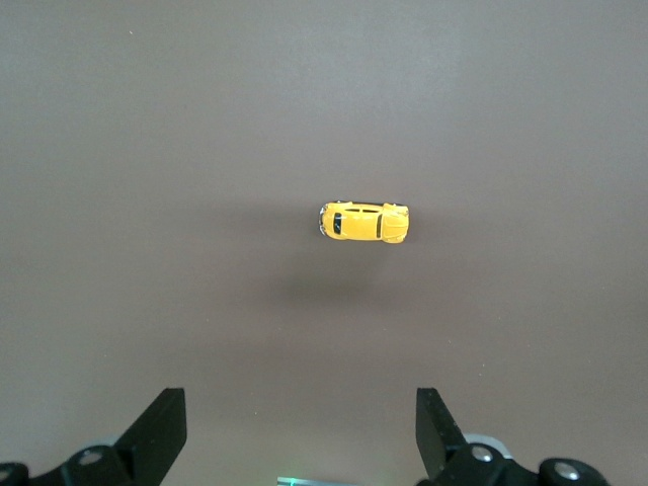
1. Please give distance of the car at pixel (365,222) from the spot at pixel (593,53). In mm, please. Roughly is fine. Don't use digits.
three hundred sixteen millimetres
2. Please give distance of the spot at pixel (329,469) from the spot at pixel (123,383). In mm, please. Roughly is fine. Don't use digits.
three hundred forty-nine millimetres
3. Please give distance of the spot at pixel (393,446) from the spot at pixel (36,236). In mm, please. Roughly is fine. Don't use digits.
six hundred millimetres
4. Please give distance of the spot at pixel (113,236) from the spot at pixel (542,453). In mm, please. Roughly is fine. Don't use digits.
six hundred ninety-seven millimetres
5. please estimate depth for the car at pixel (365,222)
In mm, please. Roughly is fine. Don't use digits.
four hundred seventy millimetres
